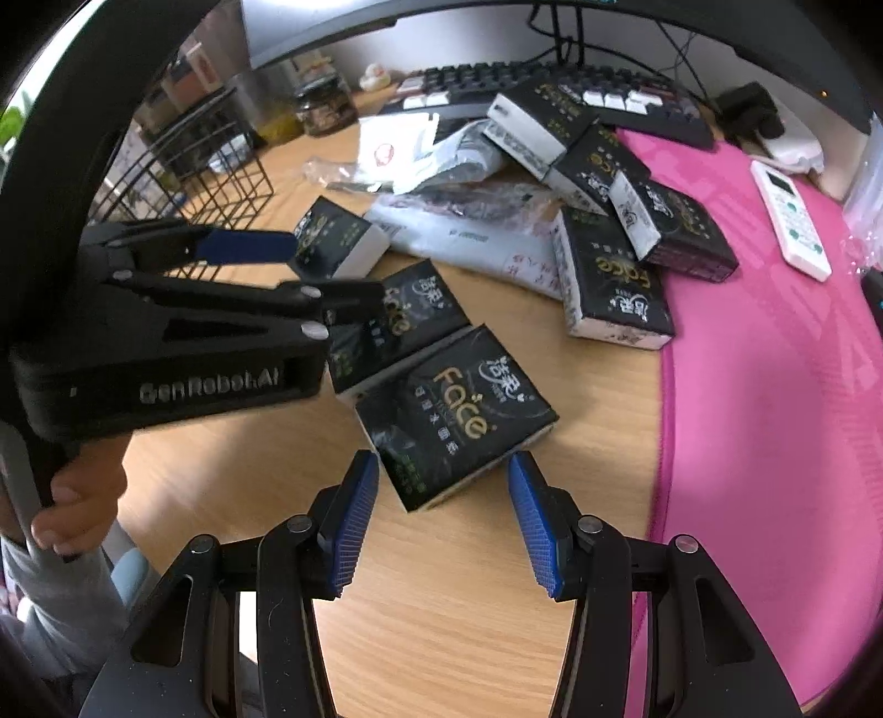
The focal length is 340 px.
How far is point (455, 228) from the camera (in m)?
0.168
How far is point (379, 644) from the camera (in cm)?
10.3
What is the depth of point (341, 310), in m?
0.115
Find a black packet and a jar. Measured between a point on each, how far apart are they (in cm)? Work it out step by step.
Black packet: pixel (467, 407), depth ~ 11.9 cm
Jar: pixel (326, 108), depth ~ 27.3 cm
Gap in the image plane ~ 32.3 cm
Depth gap = 27.3 - 11.9 = 15.4 cm
Total distance = sqrt(gap in the image plane**2 + depth gap**2) = sqrt(32.3**2 + 15.4**2) = 35.8 cm
